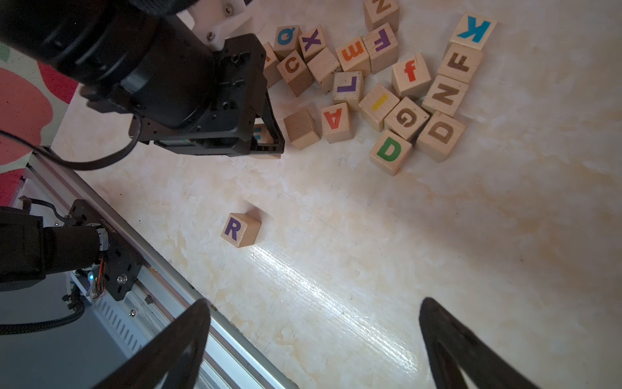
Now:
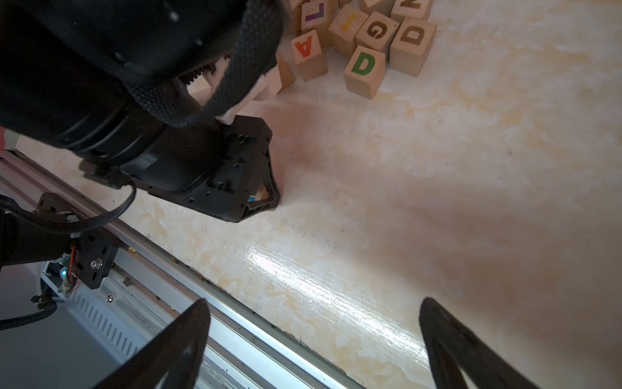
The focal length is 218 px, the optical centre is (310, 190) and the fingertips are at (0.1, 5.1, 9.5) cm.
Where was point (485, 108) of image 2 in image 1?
[504, 209]
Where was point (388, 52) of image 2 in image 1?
[415, 143]
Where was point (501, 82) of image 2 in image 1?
[523, 187]
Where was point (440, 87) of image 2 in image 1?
[462, 178]
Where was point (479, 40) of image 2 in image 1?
[507, 138]
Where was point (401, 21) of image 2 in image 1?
[431, 114]
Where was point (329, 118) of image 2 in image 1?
[349, 185]
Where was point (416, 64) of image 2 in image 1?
[441, 157]
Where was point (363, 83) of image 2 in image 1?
[386, 167]
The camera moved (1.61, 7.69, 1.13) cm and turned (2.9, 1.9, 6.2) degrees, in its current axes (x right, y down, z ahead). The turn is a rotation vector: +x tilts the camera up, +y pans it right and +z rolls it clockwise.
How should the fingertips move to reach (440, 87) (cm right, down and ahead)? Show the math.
In image 1: (462, 178)
Lens distortion: small, but non-square pixels can throw off triangulation
Depth ~ 21.0 cm
Right of the camera ~ 12.5 cm
Down from the camera ~ -9.2 cm
From the fingertips = (right, down, depth) - fingertips = (12.5, -9.2, 21.0) - (0.1, 5.1, 9.5) = (12.4, -14.3, 11.5) cm
Would the fingertips close on that exact spot? no
